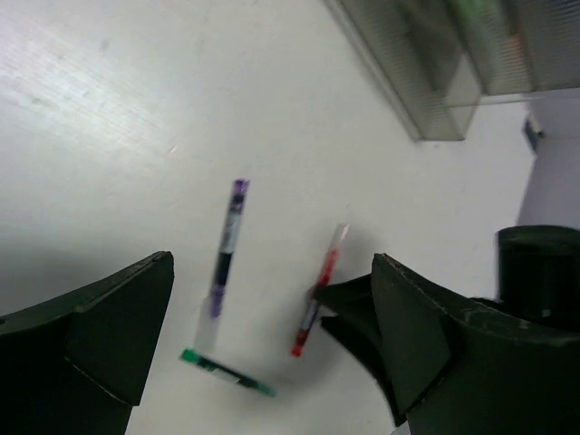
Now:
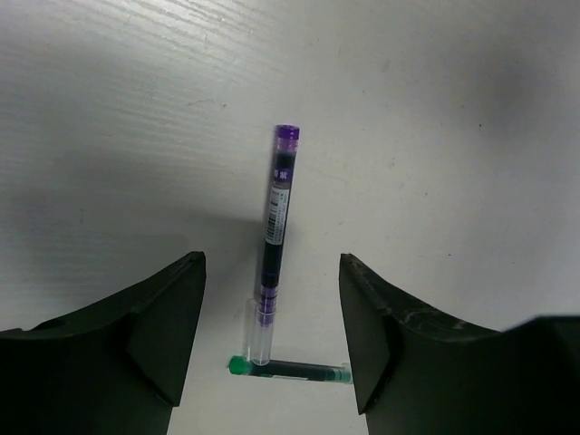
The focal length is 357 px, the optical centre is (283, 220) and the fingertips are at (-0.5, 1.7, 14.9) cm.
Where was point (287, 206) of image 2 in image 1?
[237, 228]
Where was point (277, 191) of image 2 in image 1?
[233, 217]
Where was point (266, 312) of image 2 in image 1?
[217, 308]
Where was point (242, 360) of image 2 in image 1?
[192, 352]
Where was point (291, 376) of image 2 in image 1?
[227, 374]
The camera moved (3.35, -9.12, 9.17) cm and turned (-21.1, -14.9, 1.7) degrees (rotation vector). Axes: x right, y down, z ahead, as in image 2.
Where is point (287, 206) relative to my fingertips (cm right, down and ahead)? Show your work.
Match in image 1: (237, 228)
Lens distortion: small
Without the rotation = (237, 228) rotated by (21.1, 14.9, -1.7) degrees = (330, 91)
Disparity in y = 91 - 206 = -115 px
Pixels from centre = 91 - 220 = -129 px
Depth = (focal length * move down - pixels from centre * move ahead) / disparity = (357 * (-9.12) - (-129) * 9.17) / (-115) = (-3255.84 - (-1182.93)) / (-115) = -2072.91 / (-115) = 18.0 cm
Right of the camera = (x - centre x) * depth / focal length = (287 - 283) * 18.0 / 357 = 0.2 cm
Down from the camera = (y - centre y) * depth / focal length = (206 - 220) * 18.0 / 357 = -0.7 cm
From the fingertips = (right, down, depth) - fingertips = (0.2, -0.7, 18.0) - (-0.5, 1.7, 14.9) = (0.7, -2.4, 3.1) cm
Is that point where the fingertips would close? no
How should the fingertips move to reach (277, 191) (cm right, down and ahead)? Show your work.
Match in image 1: (233, 217)
Lens distortion: small
Without the rotation = (233, 217) rotated by (21.1, 14.9, -1.7) degrees = (325, 78)
Disparity in y = 78 - 191 = -113 px
Pixels from centre = 78 - 220 = -142 px
Depth = (focal length * move down - pixels from centre * move ahead) / disparity = (357 * (-9.12) - (-142) * 9.17) / (-113) = (-3255.84 - (-1302.14)) / (-113) = -1953.7 / (-113) = 17.3 cm
Right of the camera = (x - centre x) * depth / focal length = (277 - 283) * 17.3 / 357 = -0.3 cm
Down from the camera = (y - centre y) * depth / focal length = (191 - 220) * 17.3 / 357 = -1.4 cm
From the fingertips = (right, down, depth) - fingertips = (-0.3, -1.4, 17.3) - (-0.5, 1.7, 14.9) = (0.2, -3.1, 2.4) cm
Is that point where the fingertips would close? no
